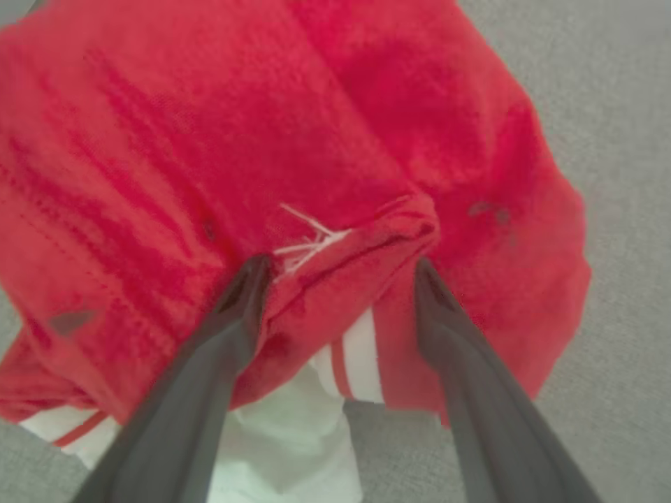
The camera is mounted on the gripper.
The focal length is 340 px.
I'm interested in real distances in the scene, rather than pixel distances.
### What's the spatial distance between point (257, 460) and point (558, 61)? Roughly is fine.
Estimated: 8 inches.

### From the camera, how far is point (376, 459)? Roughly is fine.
Point (376, 459) sits about 5 inches away.

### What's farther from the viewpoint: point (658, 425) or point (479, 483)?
Point (658, 425) is the more distant one.

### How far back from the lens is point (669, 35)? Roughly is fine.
Maybe 7 inches.

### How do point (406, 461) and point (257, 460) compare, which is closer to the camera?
Point (257, 460) is the nearer one.

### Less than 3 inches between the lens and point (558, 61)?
Nope

